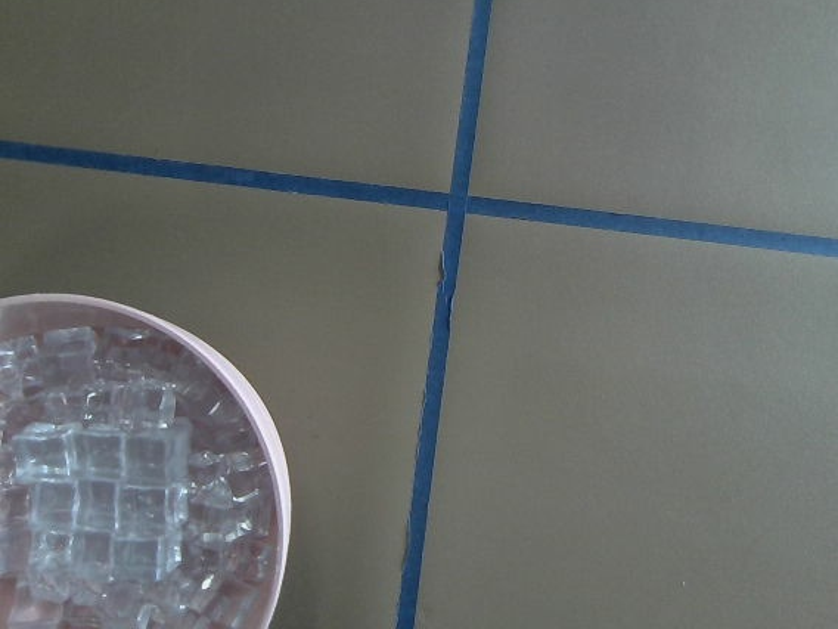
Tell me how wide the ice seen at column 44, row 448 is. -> About 1.1 inches across.
